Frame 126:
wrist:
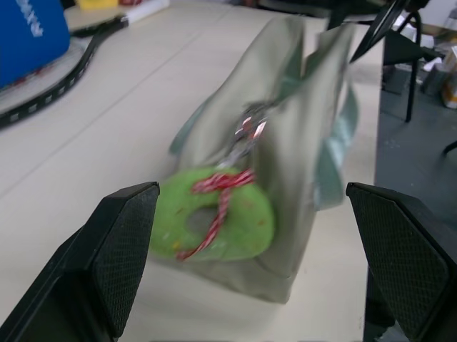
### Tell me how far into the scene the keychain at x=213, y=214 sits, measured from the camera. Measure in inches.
~5.5 inches.

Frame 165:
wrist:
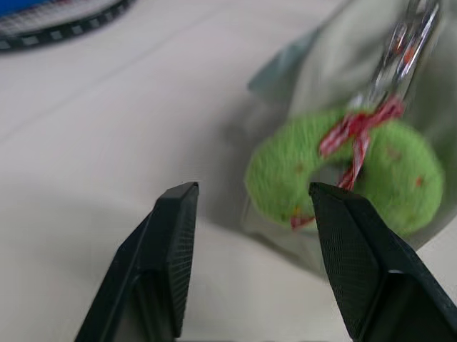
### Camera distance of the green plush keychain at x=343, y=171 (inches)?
~4.4 inches.

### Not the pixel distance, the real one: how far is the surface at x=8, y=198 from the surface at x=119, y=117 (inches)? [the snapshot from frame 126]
~6.6 inches.

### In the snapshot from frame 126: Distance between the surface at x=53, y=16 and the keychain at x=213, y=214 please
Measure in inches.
~20.3 inches.

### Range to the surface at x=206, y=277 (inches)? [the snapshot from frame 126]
~9.5 inches.

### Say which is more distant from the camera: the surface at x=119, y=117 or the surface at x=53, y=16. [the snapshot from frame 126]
The surface at x=53, y=16.

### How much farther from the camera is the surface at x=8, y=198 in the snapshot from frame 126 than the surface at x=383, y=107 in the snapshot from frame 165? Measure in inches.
7.5 inches.

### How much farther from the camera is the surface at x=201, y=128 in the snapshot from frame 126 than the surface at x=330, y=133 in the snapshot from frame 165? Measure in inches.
2.4 inches.

